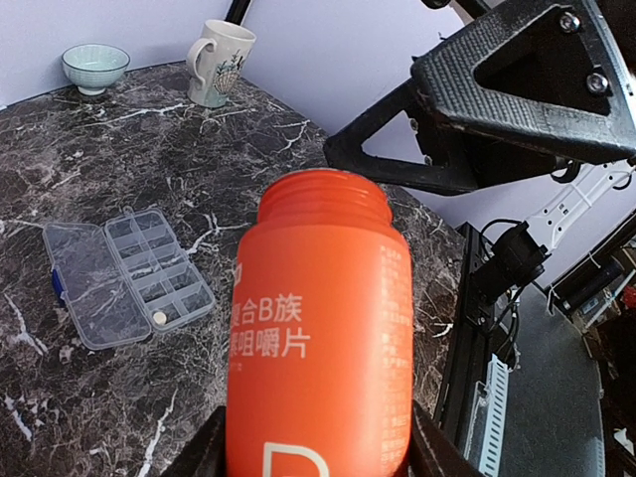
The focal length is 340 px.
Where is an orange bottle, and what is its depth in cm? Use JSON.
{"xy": [321, 382], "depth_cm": 6.5}
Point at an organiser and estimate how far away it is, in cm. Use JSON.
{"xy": [129, 282], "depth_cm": 28.7}
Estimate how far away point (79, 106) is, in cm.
40.5
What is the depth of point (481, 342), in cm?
46.3
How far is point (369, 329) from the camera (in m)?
0.07
